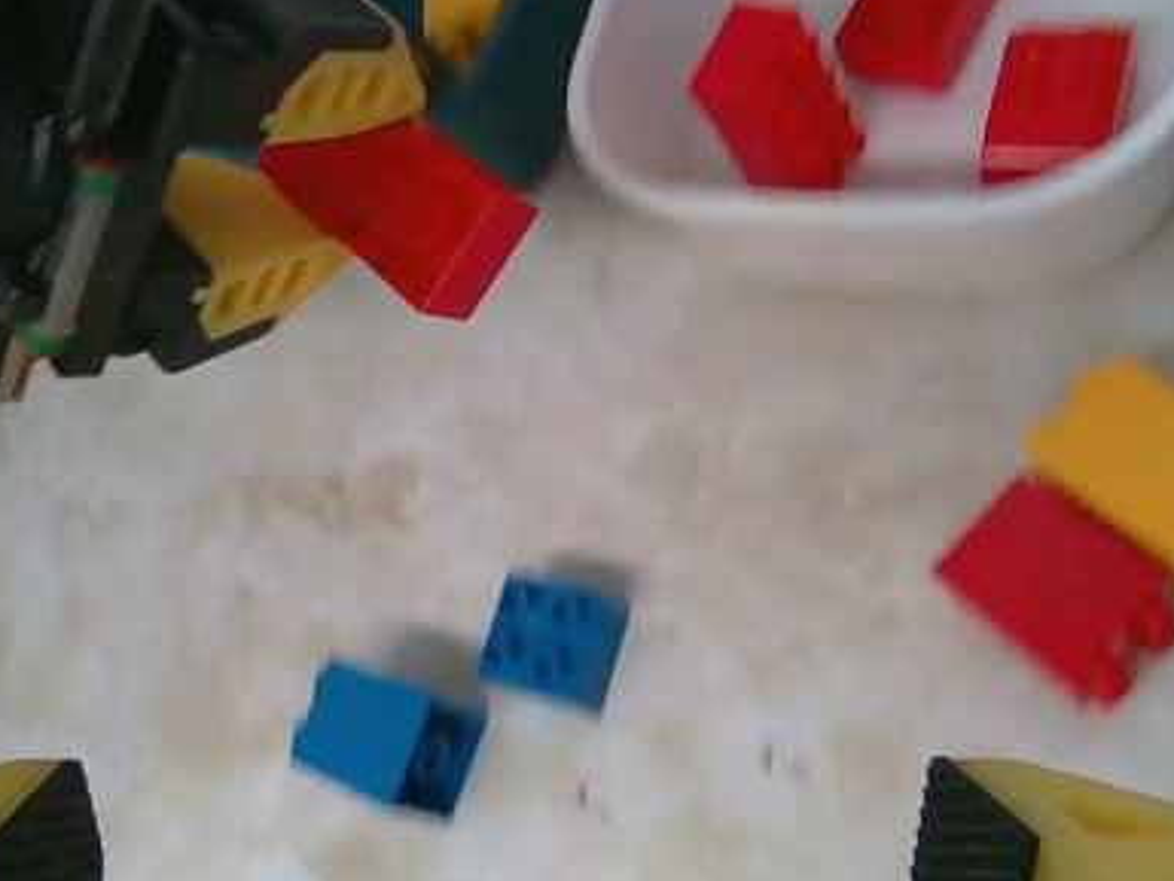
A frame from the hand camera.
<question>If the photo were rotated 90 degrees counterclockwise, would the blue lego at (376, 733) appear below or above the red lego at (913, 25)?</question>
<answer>below</answer>
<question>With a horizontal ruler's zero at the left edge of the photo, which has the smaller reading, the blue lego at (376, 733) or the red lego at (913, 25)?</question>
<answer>the blue lego</answer>
